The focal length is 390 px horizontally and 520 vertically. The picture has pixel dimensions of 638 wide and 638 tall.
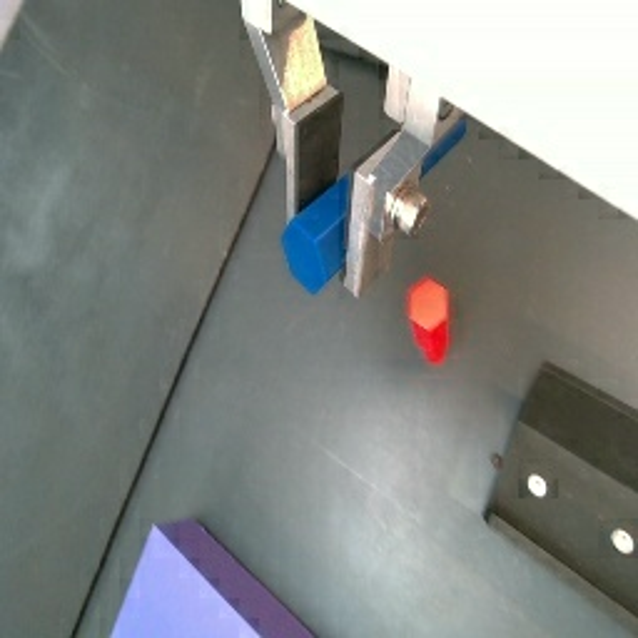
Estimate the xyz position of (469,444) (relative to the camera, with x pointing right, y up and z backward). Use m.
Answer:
(0.117, -0.068, -0.286)

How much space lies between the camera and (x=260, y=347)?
0.358m

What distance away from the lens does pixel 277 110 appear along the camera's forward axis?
0.131 m

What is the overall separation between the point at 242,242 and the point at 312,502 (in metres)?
0.195

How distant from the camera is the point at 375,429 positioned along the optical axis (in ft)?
1.018

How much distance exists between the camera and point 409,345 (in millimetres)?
314

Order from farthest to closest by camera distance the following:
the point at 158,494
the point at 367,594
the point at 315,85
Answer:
the point at 158,494 → the point at 367,594 → the point at 315,85

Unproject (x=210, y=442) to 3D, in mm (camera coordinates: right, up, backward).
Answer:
(-92, -83, -356)

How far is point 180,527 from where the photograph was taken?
314mm

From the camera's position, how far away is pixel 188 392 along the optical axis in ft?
1.226

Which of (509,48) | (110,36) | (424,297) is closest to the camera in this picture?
(509,48)

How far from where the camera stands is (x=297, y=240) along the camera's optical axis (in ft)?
0.467

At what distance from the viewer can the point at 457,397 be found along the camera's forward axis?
295mm

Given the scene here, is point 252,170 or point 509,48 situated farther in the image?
point 252,170

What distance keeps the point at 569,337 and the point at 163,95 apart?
35.9 cm

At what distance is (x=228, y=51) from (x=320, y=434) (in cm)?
27.4

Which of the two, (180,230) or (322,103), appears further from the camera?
(180,230)

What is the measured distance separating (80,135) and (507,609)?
1.371 feet

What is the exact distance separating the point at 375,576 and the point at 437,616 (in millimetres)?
47

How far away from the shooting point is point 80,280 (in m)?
0.330

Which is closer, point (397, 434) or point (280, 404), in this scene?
point (397, 434)

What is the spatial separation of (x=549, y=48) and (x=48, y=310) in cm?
36.7

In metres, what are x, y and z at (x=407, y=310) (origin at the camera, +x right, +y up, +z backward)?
(0.079, 0.007, -0.320)
